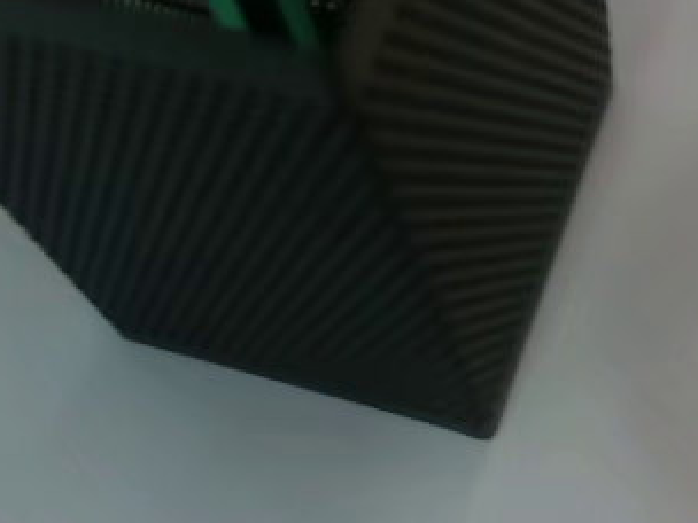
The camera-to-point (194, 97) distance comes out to 14.7 cm.
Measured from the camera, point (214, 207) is 17.3 cm away.
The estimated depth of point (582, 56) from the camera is 21.8 cm.
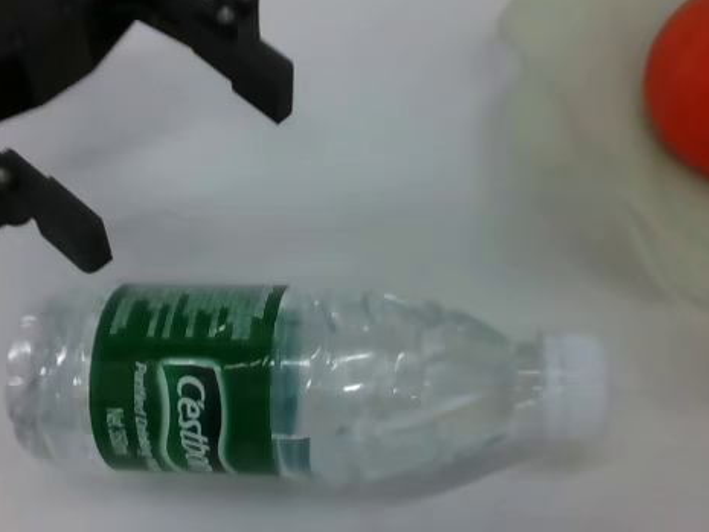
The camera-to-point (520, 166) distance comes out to 36.8 cm.
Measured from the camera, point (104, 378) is 26.1 cm away.
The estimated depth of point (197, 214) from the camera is 37.2 cm.
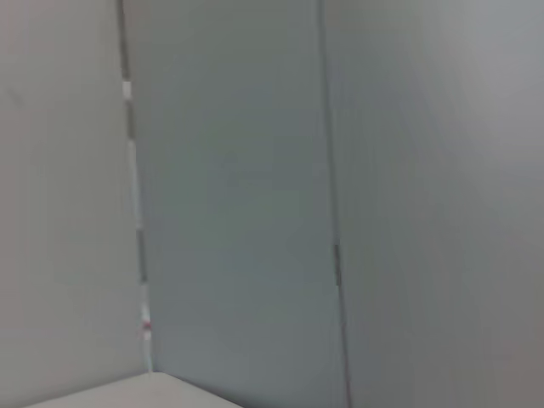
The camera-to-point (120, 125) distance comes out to 82.7 cm.
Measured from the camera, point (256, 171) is 64.4 cm away.
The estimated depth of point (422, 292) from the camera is 48.1 cm.
